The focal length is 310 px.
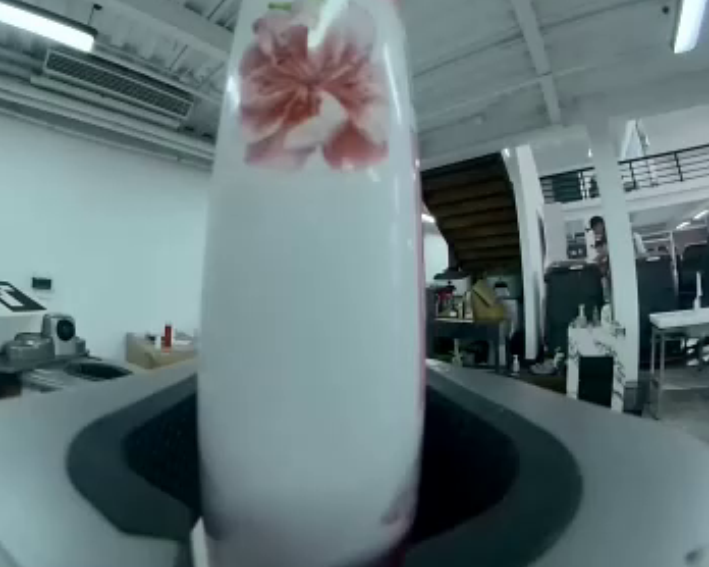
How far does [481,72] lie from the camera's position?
6.808 ft

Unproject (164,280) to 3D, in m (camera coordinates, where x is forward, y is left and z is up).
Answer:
(2.831, 1.933, -0.035)

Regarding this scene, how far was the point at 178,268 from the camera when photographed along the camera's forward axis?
116.13 inches

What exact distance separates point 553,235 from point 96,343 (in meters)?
5.34

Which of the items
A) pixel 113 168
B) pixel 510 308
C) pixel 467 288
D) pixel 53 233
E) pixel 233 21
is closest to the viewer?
pixel 233 21

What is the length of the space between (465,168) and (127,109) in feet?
12.71

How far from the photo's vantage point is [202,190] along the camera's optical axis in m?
3.10

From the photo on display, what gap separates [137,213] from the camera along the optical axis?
255.8cm

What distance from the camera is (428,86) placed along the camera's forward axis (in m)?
2.31

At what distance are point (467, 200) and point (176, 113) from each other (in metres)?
3.83

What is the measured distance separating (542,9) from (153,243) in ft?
12.59

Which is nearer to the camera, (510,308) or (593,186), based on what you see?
(510,308)

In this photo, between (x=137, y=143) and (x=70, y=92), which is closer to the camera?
(x=70, y=92)

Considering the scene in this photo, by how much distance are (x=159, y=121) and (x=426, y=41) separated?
7.765 ft

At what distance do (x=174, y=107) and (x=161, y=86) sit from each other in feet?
0.74

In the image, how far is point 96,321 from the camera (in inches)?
91.05

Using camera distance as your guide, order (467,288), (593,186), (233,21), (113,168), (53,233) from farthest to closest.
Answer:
(593,186), (467,288), (113,168), (53,233), (233,21)

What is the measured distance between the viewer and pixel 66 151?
1934 mm

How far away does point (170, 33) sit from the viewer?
4.114ft

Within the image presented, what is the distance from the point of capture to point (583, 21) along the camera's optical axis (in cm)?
138.3

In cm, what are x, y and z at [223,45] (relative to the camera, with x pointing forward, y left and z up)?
(148.4, 84.1, 150.0)

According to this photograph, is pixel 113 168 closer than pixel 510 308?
Yes

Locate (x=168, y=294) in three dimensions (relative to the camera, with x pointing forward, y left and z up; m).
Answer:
(2.870, 1.899, -0.180)
